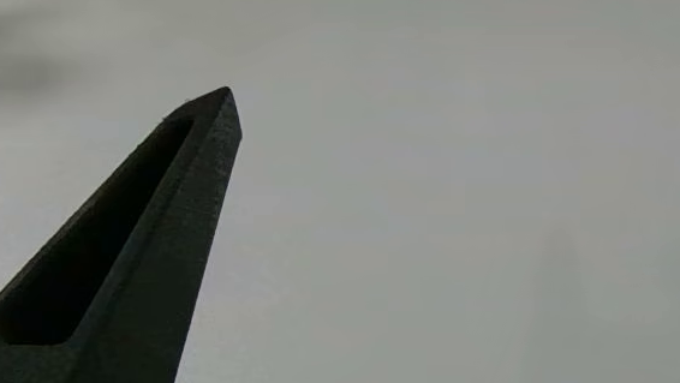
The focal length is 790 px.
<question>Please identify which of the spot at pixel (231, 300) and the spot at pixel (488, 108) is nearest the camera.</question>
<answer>spot at pixel (231, 300)</answer>
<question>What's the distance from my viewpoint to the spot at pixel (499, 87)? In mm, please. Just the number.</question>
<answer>435</answer>
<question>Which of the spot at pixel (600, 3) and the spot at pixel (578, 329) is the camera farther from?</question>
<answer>spot at pixel (600, 3)</answer>
